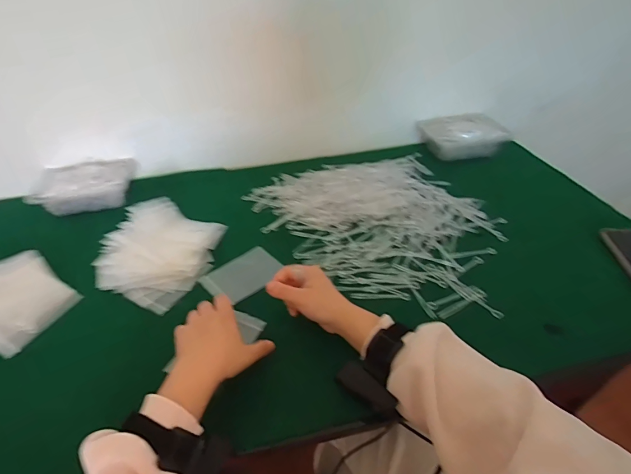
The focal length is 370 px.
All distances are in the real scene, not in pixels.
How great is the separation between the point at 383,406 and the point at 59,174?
0.756 m

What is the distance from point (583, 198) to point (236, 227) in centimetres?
67.1

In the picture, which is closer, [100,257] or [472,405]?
[472,405]

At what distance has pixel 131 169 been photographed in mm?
755

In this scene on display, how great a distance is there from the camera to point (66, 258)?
1.992 feet

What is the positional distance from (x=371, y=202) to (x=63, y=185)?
0.574m

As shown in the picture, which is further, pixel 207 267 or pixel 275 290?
pixel 207 267

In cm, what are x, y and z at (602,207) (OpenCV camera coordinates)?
(53.2, -5.5, 70.5)

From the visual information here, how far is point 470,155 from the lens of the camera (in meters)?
0.836

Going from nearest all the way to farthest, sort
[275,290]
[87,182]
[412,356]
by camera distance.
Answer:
[412,356], [275,290], [87,182]

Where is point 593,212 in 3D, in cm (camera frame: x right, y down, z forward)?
(52.2, -4.5, 71.3)

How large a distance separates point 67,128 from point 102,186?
254 mm

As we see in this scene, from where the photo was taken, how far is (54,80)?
788mm

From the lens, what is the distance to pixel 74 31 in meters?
0.776

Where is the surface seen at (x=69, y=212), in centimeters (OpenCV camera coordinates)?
(-47.8, -4.7, 69.5)

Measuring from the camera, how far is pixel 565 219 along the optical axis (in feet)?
2.523

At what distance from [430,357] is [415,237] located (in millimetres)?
297

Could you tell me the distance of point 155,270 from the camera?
57.1 centimetres

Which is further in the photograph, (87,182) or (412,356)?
(87,182)

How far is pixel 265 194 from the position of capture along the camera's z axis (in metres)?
0.750

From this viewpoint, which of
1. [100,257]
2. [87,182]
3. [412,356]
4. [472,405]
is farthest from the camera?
[87,182]

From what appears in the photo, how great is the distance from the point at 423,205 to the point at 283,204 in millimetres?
269

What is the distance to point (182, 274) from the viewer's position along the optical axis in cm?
57.3
